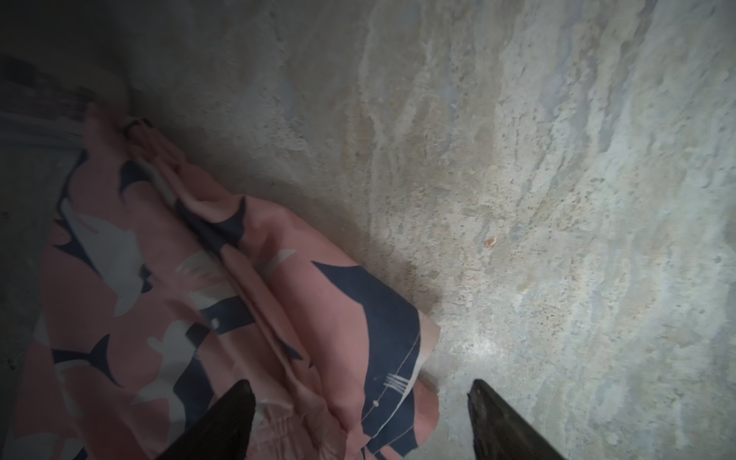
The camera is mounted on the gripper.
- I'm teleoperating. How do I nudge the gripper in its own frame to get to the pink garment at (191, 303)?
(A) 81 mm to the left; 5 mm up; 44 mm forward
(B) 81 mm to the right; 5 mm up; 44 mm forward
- (A) 81 mm to the left; 5 mm up; 44 mm forward
